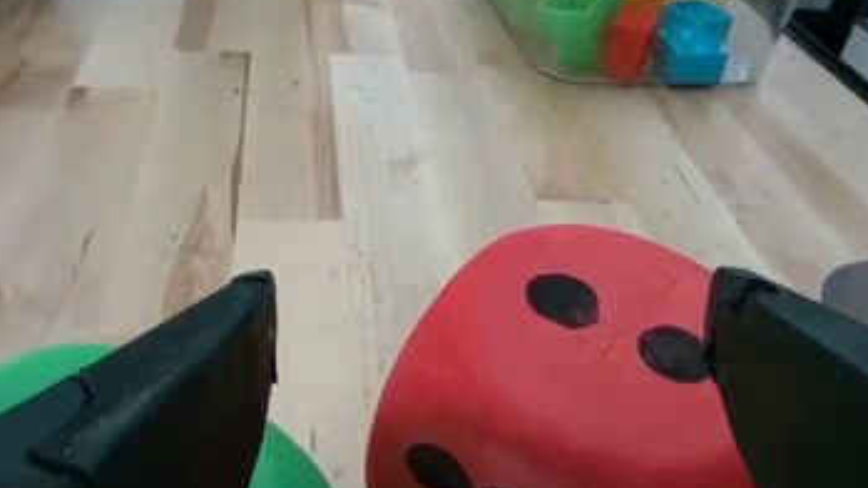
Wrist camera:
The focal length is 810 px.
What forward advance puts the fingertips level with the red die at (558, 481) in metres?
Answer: 0.029
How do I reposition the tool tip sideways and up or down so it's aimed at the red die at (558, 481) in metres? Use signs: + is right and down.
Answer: +0.016, +0.056
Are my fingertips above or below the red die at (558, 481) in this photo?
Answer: above
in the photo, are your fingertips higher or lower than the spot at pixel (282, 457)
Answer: higher
